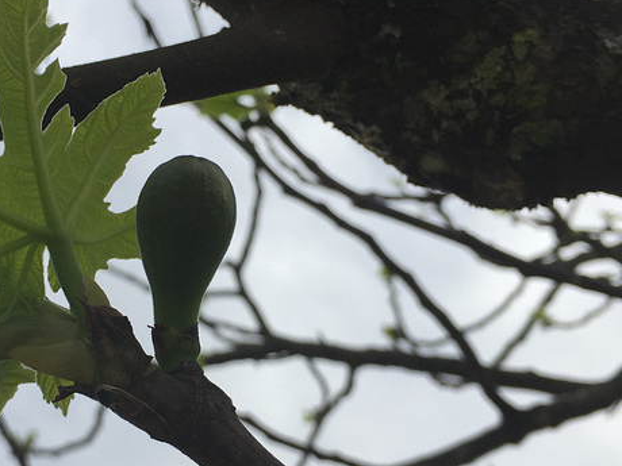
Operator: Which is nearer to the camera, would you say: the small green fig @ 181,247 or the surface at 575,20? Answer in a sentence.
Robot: Of the small green fig @ 181,247 and the surface at 575,20, the one in front from the camera's view is the small green fig @ 181,247.
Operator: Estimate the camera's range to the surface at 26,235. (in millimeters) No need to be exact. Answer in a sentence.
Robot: As far as I can tell, the surface at 26,235 is 285 mm from the camera.
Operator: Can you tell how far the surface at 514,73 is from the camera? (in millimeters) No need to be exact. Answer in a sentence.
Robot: The camera is separated from the surface at 514,73 by 326 mm.
